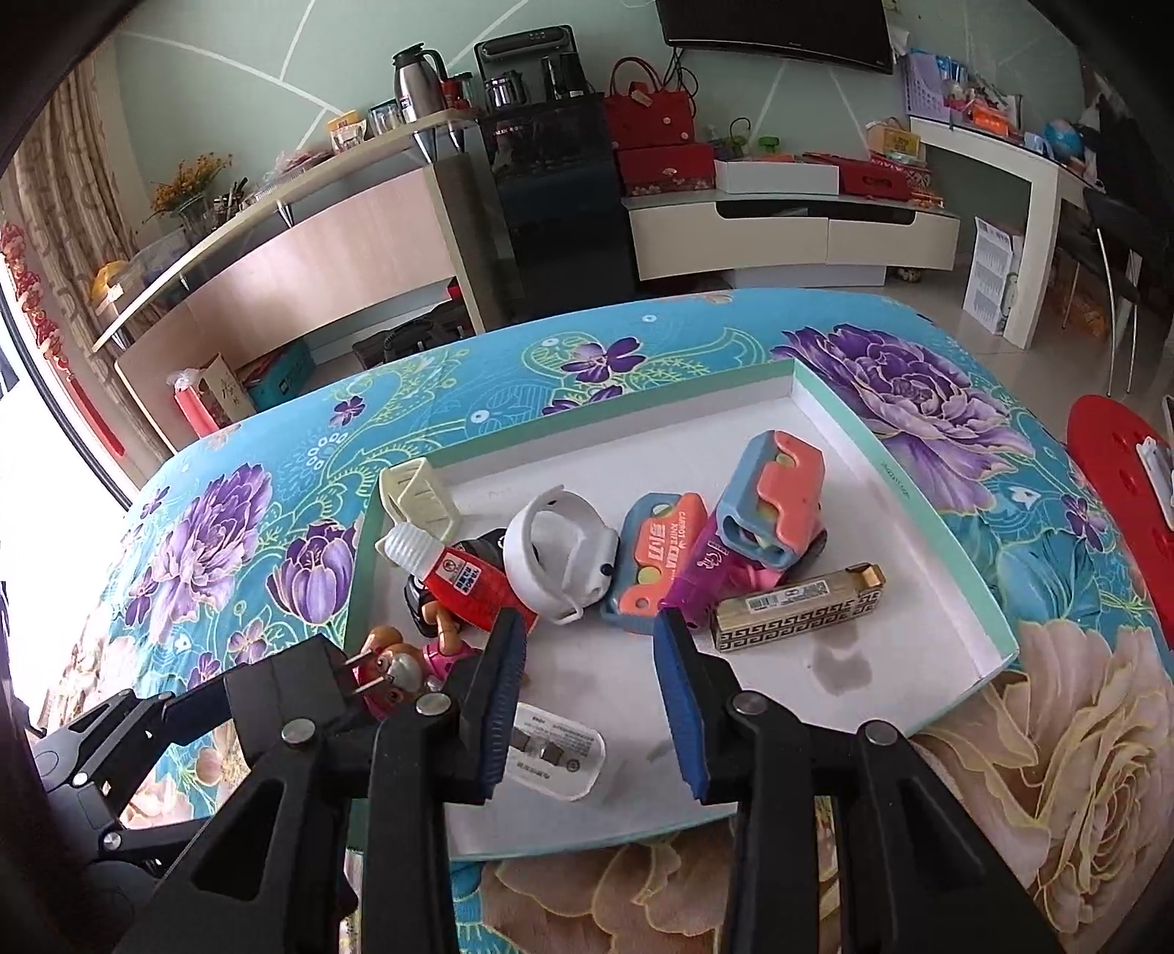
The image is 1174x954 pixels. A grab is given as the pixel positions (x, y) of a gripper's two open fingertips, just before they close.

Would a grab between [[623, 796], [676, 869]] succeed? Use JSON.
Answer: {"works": true}

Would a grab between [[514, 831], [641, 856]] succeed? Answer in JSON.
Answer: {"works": false, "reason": "finger_hits_object"}

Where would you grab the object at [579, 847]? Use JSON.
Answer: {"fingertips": [[591, 812], [604, 873]]}

